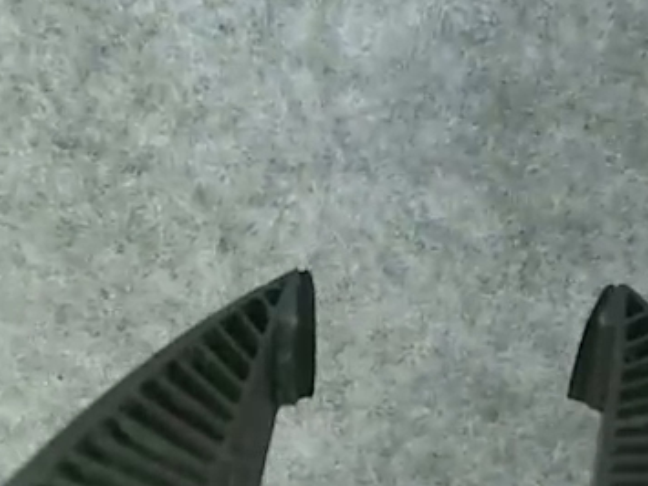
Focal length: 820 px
What's the range from the camera to the spot at (x=227, y=24) in mm? Digits only.

187

Give me the depth of the spot at (x=429, y=52). Answer in mm. Digits only.

190

More than 90 millimetres between the camera and the spot at (x=261, y=95)?

yes

Tell me the distance between the spot at (x=227, y=114) and the spot at (x=261, y=95). Answer in mm. Digits only.

9

400 millimetres: is the spot at (x=227, y=114) farther than that from the camera?

no

Find out if the spot at (x=367, y=342) is farther than 100 millimetres from the camera

yes

